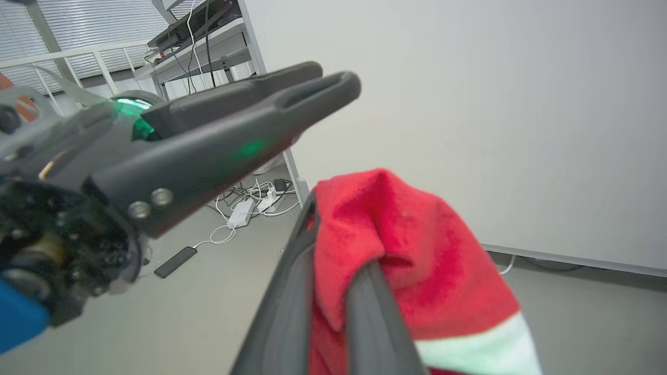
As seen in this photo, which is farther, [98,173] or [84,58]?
[84,58]

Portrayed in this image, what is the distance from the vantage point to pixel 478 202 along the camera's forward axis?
60.7cm

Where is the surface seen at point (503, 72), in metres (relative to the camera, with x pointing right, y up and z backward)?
(0.320, 0.210, -0.461)

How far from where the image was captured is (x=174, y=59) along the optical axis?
107.9 centimetres

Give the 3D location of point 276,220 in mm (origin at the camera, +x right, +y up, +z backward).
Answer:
(-244, -156, -1160)

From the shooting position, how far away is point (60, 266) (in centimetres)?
6.1

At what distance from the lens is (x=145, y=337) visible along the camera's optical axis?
74.8 cm

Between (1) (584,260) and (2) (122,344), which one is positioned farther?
(2) (122,344)

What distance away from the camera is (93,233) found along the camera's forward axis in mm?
63

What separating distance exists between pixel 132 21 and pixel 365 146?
2.228 meters

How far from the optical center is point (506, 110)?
0.489 meters

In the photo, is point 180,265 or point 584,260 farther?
point 180,265

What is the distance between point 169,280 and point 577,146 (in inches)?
49.98

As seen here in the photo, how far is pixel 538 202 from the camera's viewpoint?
53.7cm

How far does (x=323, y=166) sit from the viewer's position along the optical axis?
32.18 inches

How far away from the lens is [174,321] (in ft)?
2.553

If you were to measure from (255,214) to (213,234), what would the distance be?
20.7 centimetres

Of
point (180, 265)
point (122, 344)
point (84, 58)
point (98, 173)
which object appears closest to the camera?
point (98, 173)

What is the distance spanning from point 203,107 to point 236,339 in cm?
73.7

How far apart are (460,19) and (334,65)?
28.5cm

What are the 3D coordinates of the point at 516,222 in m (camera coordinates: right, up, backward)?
(0.431, -0.085, -0.584)

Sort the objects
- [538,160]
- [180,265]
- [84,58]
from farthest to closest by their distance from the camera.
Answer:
[84,58]
[180,265]
[538,160]
